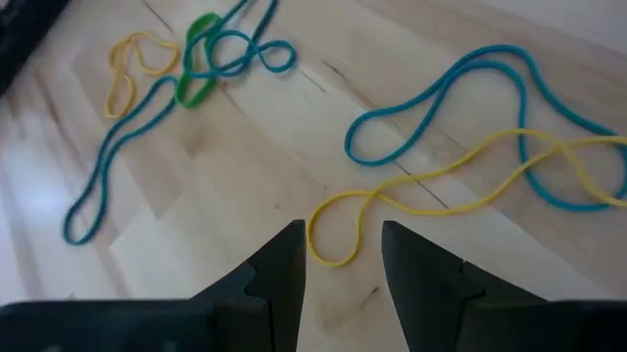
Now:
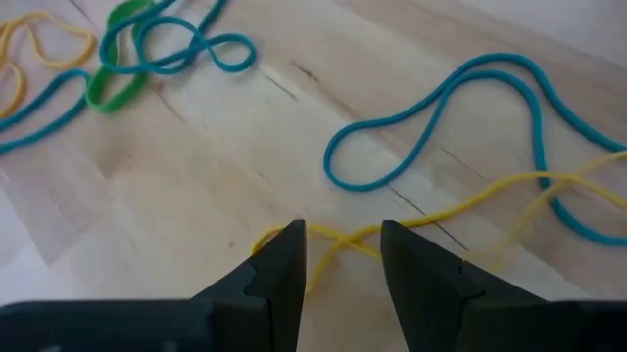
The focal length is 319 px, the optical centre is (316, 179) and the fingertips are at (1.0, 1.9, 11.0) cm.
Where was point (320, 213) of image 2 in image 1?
[343, 183]
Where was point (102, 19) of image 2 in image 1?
[183, 32]
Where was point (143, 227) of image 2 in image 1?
[218, 194]
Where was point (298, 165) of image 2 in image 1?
[326, 147]
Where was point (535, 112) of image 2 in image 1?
[522, 97]
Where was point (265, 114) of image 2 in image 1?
[302, 106]
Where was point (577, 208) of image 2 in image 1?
[547, 179]
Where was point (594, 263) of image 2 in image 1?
[556, 224]
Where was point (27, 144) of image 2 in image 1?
[139, 134]
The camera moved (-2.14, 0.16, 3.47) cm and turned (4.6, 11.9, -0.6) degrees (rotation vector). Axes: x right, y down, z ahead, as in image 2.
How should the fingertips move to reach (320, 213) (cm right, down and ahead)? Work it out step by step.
In image 1: (343, 183)
Lens distortion: small
Corrected for the turn = (343, 183) rotated by (-4.6, -11.9, 0.6) degrees = (276, 209)
Disparity in x = 276 - 320 = -44 px
Pixels from centre = 276 - 316 = -40 px
Depth = (focal length * move right - pixels from centre * move ahead) / disparity = (319 * (-2.14) - (-40) * 3.47) / (-44) = (-682.66 - (-138.8)) / (-44) = -543.86 / (-44) = 12.4 cm
Right of the camera = (x - centre x) * depth / focal length = (320 - 316) * 12.4 / 319 = 0.2 cm
Down from the camera = (y - centre y) * depth / focal length = (213 - 179) * 12.4 / 319 = 1.3 cm
From the fingertips = (right, down, depth) - fingertips = (0.2, 1.3, 12.4) - (1.0, 1.9, 11.0) = (-0.8, -0.6, 1.4) cm
Would closing now pinch that exact spot? no
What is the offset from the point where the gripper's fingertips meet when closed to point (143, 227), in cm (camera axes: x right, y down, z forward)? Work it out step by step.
In image 1: (218, 194)
Lens distortion: small
Corrected for the turn = (218, 194) rotated by (-4.6, -11.9, 0.6) degrees = (138, 221)
Disparity in y = 221 - 227 = -6 px, too small to triangulate
Estimated depth: about 13.5 cm
Right of the camera = (x - centre x) * depth / focal length = (143 - 316) * 13.5 / 319 = -7.3 cm
Down from the camera = (y - centre y) * depth / focal length = (227 - 179) * 13.5 / 319 = 2.0 cm
From the fingertips = (right, down, depth) - fingertips = (-7.3, 2.0, 13.5) - (1.0, 1.9, 11.0) = (-8.3, 0.1, 2.5) cm
Would closing now pinch that exact spot? no
